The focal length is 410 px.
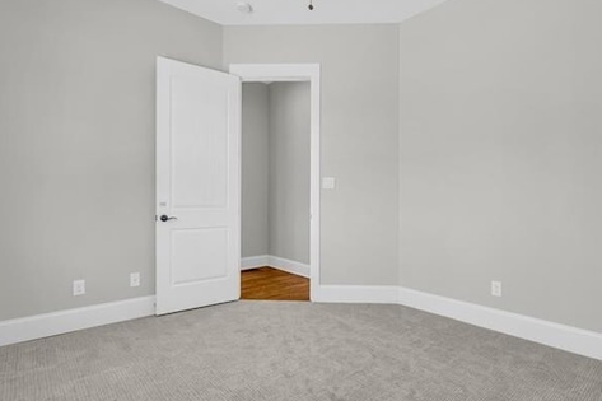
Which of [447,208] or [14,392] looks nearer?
[14,392]

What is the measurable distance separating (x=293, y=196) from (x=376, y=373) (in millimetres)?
3715

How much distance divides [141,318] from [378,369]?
88.0 inches

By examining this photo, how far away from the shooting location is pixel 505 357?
269 cm

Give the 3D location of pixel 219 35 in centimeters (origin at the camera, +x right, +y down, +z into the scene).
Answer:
(-84, -172, 431)

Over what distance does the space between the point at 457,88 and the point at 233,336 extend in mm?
2875

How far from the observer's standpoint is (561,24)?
2.84m

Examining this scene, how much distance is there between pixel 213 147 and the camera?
4.08m

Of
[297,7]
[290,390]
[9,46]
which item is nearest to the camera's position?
[290,390]

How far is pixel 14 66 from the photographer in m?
3.14

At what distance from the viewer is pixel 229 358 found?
2.79 meters

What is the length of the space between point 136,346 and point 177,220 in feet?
4.01

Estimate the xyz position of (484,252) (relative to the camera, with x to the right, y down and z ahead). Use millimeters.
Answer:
(1581, 450, 3379)

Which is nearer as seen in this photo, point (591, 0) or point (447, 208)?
point (591, 0)

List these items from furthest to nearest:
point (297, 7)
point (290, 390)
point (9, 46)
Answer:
point (297, 7) > point (9, 46) > point (290, 390)

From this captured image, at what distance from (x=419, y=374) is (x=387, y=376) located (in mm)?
200

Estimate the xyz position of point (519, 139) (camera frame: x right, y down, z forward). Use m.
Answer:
(1.75, -0.49, 3.12)

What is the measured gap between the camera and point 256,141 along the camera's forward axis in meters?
6.31

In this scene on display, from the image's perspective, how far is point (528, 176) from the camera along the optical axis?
10.0ft

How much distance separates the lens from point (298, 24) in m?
4.20

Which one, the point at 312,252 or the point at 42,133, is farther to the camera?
the point at 312,252

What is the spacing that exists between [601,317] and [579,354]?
304 millimetres

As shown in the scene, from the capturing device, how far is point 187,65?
3902mm
